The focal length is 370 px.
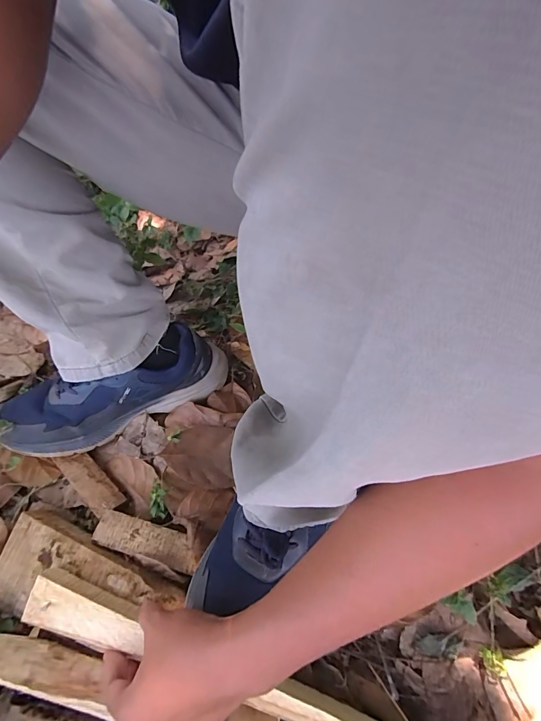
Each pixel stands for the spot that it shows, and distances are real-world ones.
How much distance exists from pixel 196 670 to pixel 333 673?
0.164 metres

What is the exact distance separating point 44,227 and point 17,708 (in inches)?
17.64

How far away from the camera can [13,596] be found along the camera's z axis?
15.01 inches

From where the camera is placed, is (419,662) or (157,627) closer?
(157,627)

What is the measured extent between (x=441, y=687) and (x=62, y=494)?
45.1 cm

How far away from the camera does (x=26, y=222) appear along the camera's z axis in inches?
14.37

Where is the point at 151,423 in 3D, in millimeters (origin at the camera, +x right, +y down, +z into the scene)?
(-162, 86, 508)

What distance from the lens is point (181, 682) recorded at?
0.846 ft

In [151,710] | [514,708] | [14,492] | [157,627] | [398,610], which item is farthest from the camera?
[14,492]

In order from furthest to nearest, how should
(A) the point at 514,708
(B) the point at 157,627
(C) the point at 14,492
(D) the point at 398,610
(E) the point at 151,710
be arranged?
(C) the point at 14,492, (A) the point at 514,708, (B) the point at 157,627, (E) the point at 151,710, (D) the point at 398,610

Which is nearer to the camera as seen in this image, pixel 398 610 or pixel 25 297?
pixel 398 610

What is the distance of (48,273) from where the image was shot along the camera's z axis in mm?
412

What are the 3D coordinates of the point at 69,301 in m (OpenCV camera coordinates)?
(-0.225, -0.066, 0.418)

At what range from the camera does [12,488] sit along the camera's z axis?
441mm

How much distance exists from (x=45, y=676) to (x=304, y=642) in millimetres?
271

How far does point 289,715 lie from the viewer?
31.2 centimetres

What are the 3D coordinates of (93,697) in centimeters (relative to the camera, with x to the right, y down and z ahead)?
(-15.7, 29.8, 33.0)

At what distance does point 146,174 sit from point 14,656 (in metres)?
0.474

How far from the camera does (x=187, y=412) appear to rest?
0.503m

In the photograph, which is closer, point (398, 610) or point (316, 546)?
point (398, 610)

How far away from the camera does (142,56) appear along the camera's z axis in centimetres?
33.8

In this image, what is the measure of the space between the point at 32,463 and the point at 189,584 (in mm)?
259

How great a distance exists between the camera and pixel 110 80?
0.337 m
